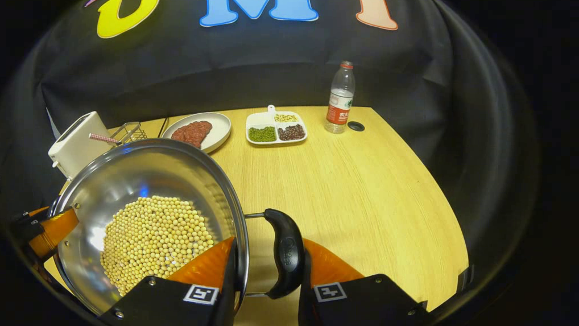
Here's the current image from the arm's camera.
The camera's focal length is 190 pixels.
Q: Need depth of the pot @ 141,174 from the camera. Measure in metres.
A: The depth is 0.182 metres.
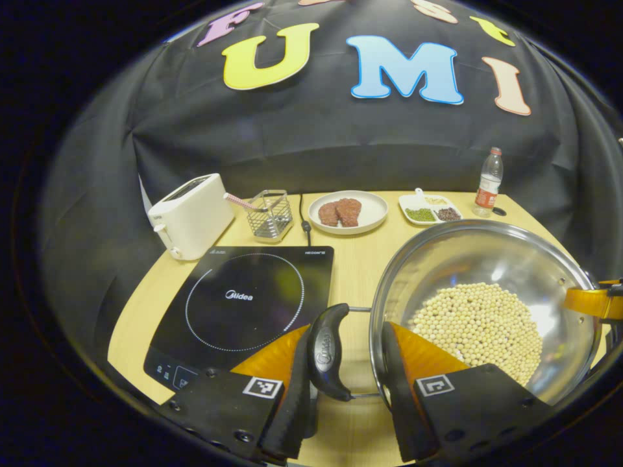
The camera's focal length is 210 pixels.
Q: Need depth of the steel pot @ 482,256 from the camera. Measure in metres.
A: The depth is 0.195 metres.
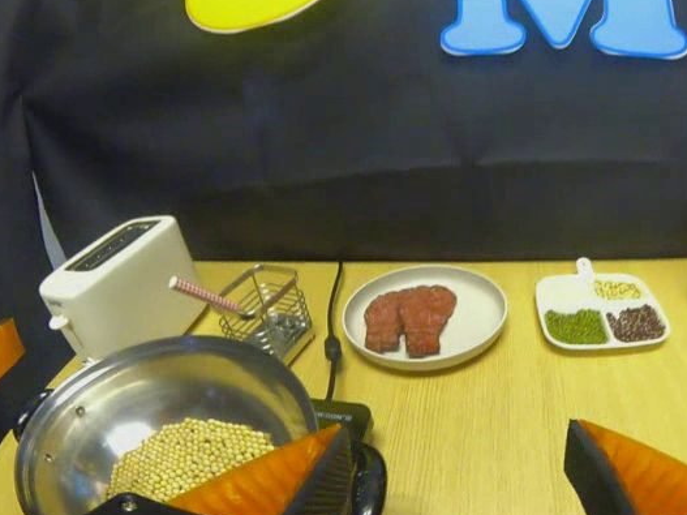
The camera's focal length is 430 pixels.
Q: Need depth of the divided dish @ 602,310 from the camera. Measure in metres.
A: The depth is 0.439 metres.
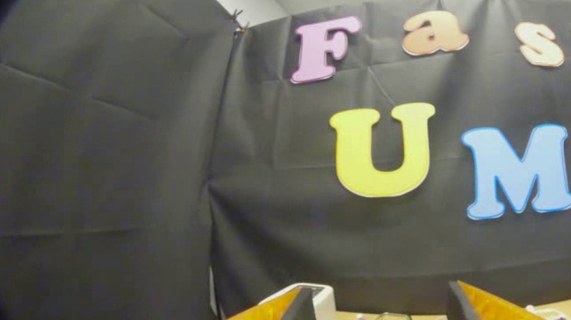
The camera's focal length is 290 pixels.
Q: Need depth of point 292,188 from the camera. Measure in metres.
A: The depth is 1.009 metres.
